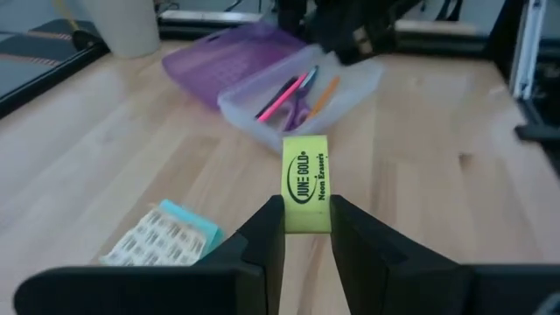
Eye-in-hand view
How far off is the small yellow eraser at (x=306, y=175) from whoever took this picture?
(A) 0.12 metres (B) 0.06 metres
(A)

Compute the depth of the spot at pixel (x=470, y=110) in camera coordinates.
(A) 0.60 metres (B) 0.38 metres (C) 0.24 metres (D) 0.96 metres
(B)

From the camera, how far is the spot at pixel (x=450, y=219)?
(A) 0.16 metres (B) 0.26 metres
(B)

depth from camera for the spot at pixel (x=307, y=111)
(A) 0.38 metres (B) 0.18 metres (C) 0.80 metres
(A)

Can you tell how far the spot at pixel (x=297, y=184) is from the camera?
(A) 0.11 metres (B) 0.25 metres
(A)

is the spot at pixel (x=490, y=186) closer than 0.1 metres to the camera
(A) Yes (B) No
(B)

